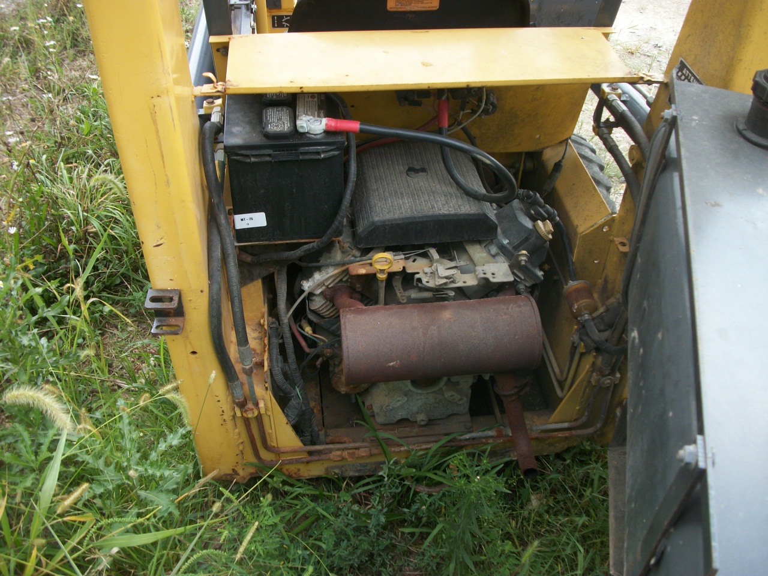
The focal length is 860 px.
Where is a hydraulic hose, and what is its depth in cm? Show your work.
Position in the image: (227, 249)
Edges: (206, 122), (252, 401)
Apparent span = √((252 − 206)² + (401 − 122)²) = 283 px
True span ≈ 42.9 cm
Distance = focal length × true span ÷ apparent span = 860 × 42.9 ÷ 283 = 130.4 cm
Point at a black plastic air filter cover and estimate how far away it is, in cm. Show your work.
Position in the image: (416, 197)
Edges: (355, 186), (491, 213)
Apparent span = √((491 − 355)² + (213 − 186)²) = 139 px
True span ≈ 23.7 cm
Distance = focal length × true span ÷ apparent span = 860 × 23.7 ÷ 139 = 146.6 cm
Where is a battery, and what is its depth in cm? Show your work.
Position in the image: (282, 167)
Edges: (273, 98), (290, 240)
Apparent span = √((290 − 273)² + (240 − 98)²) = 143 px
True span ≈ 22.6 cm
Distance = focal length × true span ÷ apparent span = 860 × 22.6 ÷ 143 = 135.9 cm
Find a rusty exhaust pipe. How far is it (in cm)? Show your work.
Position in the image: (440, 339)
Edges: (342, 348), (540, 331)
Apparent span = √((540 − 342)² + (348 − 331)²) = 199 px
True span ≈ 32.0 cm
Distance = focal length × true span ÷ apparent span = 860 × 32.0 ÷ 199 = 138.3 cm
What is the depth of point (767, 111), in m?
1.086
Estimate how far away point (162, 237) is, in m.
1.209
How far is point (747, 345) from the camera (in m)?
0.943
